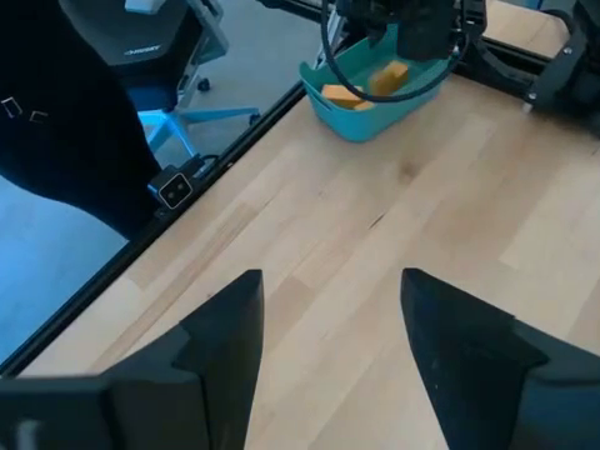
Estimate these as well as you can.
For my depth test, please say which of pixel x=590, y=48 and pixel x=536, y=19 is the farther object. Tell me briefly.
That would be pixel x=536, y=19.

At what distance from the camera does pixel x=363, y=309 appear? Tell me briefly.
Its depth is about 0.471 m.

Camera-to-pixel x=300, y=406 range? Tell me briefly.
It's 0.429 m away.

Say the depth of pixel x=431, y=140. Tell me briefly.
It's 0.573 m away.

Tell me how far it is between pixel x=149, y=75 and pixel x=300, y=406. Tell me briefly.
Somewhere around 1.050 m.

